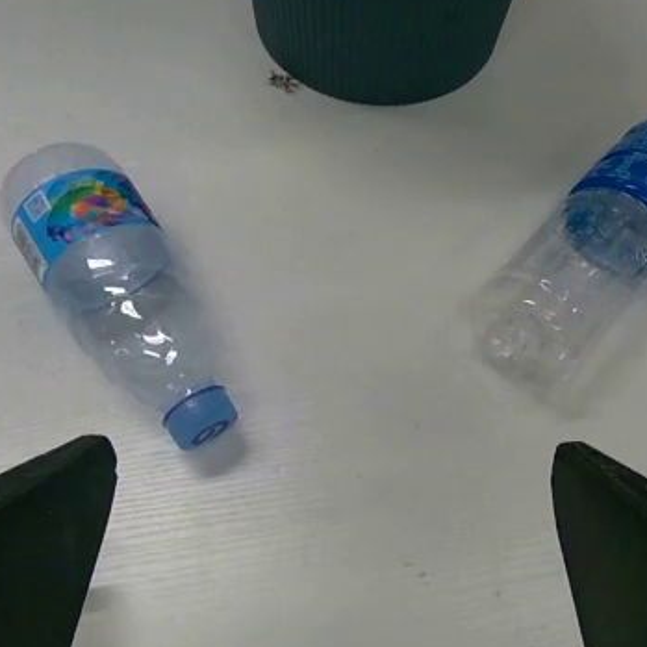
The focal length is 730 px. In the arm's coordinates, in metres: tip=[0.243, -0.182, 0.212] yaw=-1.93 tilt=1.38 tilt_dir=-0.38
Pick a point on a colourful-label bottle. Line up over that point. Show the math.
Colourful-label bottle: at (112, 288)
Spot straight below the gripper: (301, 619)
Error right in the picture ≈ -0.094 m
Error up in the picture ≈ 0.136 m
Picture right, in the arm's axes = (cos(yaw), sin(yaw)) = (cos(-1.93), sin(-1.93)) = (-0.352, -0.936)
Picture up, in the arm's axes = (-sin(yaw), cos(yaw)) = (0.936, -0.352)
Move = error right * picture right + error up * picture up = -0.094 * (-0.352, -0.936) + 0.136 * (0.936, -0.352) = (0.160, 0.040) m
Goal = tip + move = (0.243, -0.182) + (0.160, 0.040) = (0.403, -0.142) m
Distance to move = sqrt(0.160^2 + 0.040^2) = 0.165 m
Already lined up (within 0.02 m)? 0.165 >= 0.02, so no
